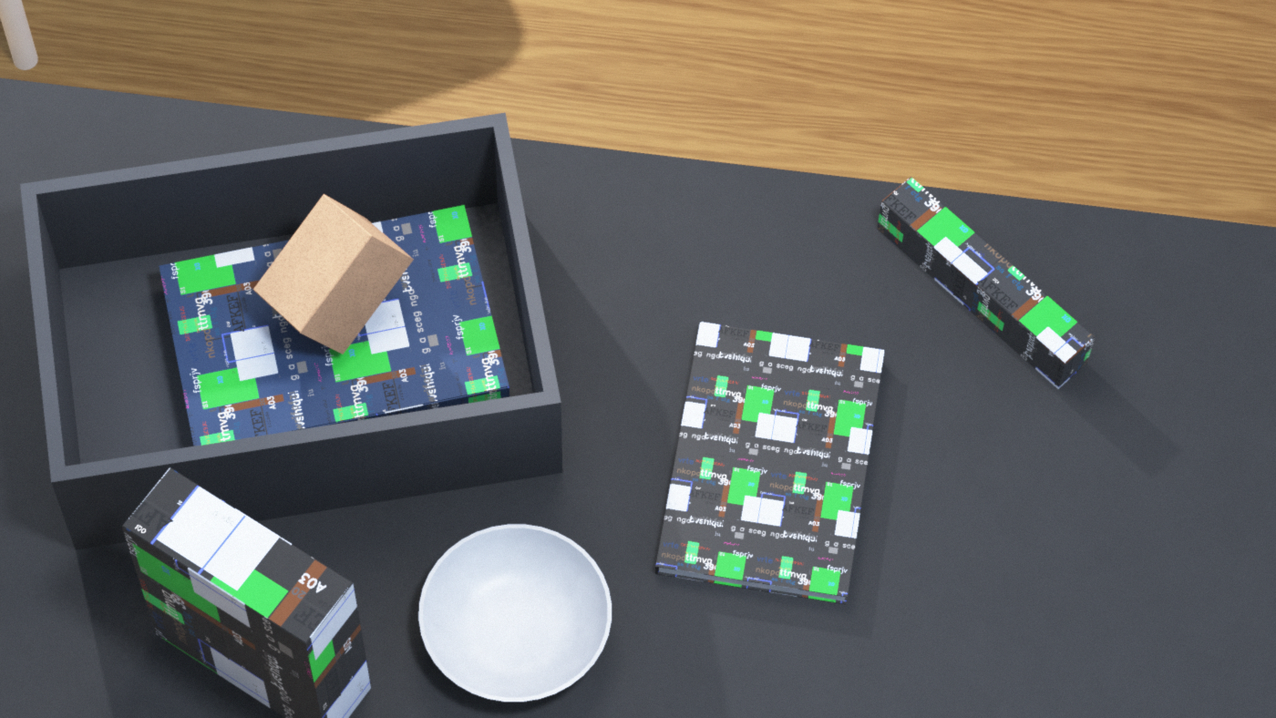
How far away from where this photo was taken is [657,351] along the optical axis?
8.124 ft

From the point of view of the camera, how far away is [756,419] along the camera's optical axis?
2.432 metres

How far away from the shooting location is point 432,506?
7.907ft

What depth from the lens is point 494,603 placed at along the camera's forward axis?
236.8 cm

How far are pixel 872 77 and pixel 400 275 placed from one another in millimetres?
1284

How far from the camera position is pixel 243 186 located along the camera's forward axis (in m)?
2.443

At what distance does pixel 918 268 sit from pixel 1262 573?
1.213 ft

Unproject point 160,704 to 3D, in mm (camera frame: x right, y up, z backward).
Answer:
(-358, -259, -2330)

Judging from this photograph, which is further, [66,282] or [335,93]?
[335,93]

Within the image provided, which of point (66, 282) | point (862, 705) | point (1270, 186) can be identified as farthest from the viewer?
point (1270, 186)

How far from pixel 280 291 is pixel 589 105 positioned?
121.7 centimetres

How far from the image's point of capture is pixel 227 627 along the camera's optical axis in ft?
7.305

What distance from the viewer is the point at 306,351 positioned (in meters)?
2.429

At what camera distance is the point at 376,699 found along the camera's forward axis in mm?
2334

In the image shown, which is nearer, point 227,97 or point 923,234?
point 923,234

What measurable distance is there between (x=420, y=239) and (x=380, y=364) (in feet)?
0.384

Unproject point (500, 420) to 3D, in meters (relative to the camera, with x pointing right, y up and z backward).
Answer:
(-0.103, -0.046, -2.327)
